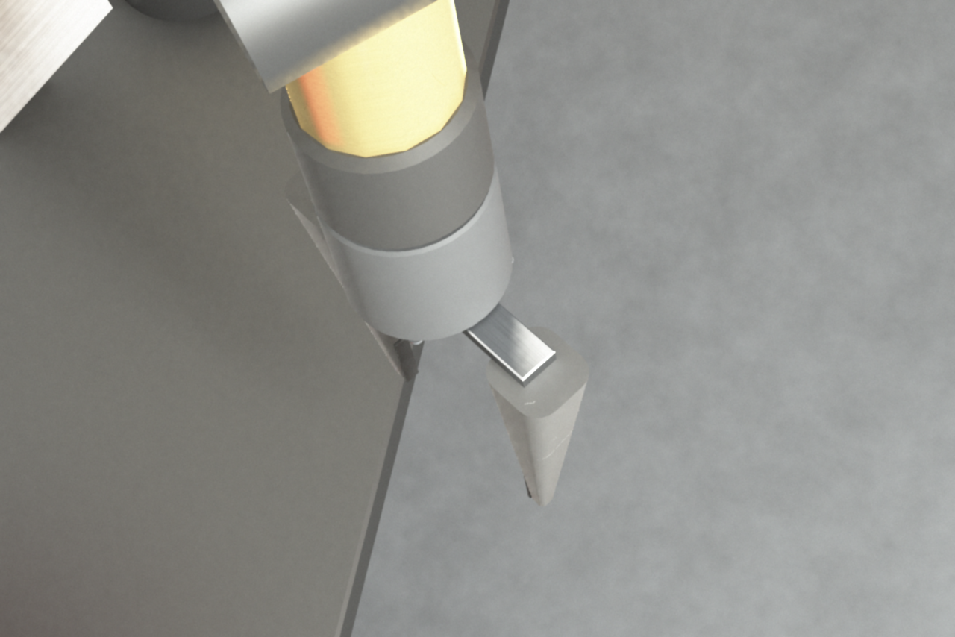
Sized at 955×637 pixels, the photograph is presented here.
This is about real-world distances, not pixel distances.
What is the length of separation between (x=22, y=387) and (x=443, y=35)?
0.46m

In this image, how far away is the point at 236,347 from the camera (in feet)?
2.57

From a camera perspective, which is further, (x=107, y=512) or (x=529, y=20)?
(x=529, y=20)

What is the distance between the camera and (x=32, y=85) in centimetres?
83.3

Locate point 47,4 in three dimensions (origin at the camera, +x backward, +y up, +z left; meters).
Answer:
(-0.803, 0.164, 0.224)

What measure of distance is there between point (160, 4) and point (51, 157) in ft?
0.33

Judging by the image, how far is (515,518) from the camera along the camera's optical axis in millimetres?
1387

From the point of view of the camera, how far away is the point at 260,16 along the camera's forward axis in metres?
0.35

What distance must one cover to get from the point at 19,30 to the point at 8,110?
5.2 centimetres

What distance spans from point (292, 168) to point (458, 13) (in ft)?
0.41

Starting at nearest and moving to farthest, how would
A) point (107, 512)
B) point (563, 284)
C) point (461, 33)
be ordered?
point (107, 512) < point (461, 33) < point (563, 284)

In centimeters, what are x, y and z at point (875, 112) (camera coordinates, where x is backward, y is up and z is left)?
(-147.1, 19.7, -38.0)

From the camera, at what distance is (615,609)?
135.4 cm

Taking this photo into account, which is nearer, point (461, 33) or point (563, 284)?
point (461, 33)

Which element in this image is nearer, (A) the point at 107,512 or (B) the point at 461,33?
(A) the point at 107,512

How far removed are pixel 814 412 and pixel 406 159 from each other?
1.03 metres

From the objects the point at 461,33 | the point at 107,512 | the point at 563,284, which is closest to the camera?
the point at 107,512

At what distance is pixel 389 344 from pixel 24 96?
12.88 inches

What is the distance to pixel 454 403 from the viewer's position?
1.43m

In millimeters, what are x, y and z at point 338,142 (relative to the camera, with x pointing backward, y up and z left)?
(-419, 48, 38)

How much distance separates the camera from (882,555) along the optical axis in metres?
1.34

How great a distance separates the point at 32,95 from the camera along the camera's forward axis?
2.753ft

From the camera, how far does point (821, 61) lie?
1493 mm
